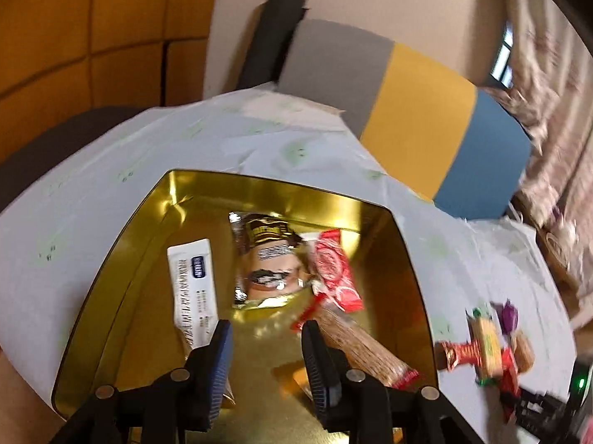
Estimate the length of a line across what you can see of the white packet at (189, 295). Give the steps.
Physical size ≈ 3.8 cm
Edge pixels: (173, 298), (215, 293)
Apparent size = sqrt((215 - 173)^2 + (298 - 293)^2) = 42 px
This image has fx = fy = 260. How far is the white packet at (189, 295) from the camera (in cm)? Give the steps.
Depth = focal length * physical size / apparent size = 260 * 3.8 / 42 = 23.5 cm
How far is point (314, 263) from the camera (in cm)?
25.0
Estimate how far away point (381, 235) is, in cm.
29.3
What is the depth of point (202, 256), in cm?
24.9
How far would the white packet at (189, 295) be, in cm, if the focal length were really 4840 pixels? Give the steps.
Depth = focal length * physical size / apparent size = 4840 * 3.8 / 42 = 437.9 cm
